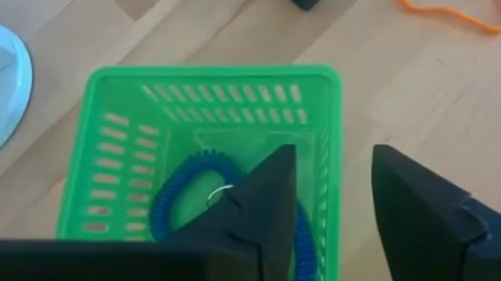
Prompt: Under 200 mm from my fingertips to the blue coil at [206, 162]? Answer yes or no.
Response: Yes

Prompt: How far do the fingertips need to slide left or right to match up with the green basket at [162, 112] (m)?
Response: left 0.08

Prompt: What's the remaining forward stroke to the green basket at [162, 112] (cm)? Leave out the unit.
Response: 9

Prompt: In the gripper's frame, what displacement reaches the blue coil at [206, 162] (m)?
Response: left 0.06, down 0.05, forward 0.09

